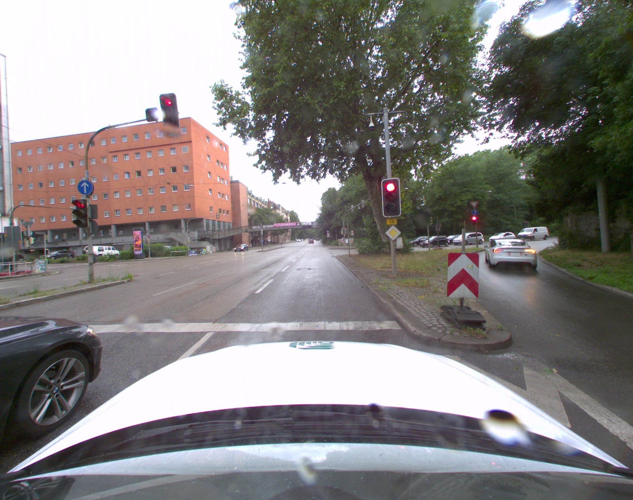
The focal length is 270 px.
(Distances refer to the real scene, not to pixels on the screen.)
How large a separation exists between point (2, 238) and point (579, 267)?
3875 cm

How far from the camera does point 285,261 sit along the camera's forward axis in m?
20.4

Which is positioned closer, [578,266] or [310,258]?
[578,266]

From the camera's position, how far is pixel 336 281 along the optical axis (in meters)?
9.91

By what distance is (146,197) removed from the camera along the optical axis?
56.5 meters

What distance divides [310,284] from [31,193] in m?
83.9

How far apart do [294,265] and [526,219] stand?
68.1m

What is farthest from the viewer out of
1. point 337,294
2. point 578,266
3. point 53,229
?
point 53,229

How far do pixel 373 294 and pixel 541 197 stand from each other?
21.8 m

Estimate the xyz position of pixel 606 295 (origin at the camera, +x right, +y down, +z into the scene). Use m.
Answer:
(7.97, 1.21, 7.90)

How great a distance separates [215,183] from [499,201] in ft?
211

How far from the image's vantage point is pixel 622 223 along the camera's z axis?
55.4 feet

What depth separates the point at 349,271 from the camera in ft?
40.8

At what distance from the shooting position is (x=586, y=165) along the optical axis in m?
16.1

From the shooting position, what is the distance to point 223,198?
69205 mm

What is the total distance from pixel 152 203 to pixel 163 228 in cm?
614

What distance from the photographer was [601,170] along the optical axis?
50.9ft

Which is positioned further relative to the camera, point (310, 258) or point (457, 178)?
point (457, 178)

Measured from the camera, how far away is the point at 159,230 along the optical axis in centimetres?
5979

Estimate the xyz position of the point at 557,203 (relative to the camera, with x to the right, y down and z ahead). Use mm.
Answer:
(17343, -3306, 20315)

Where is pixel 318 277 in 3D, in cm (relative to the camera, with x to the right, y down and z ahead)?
(5, 109, 1114)

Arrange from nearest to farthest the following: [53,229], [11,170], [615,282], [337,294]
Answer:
1. [337,294]
2. [615,282]
3. [11,170]
4. [53,229]
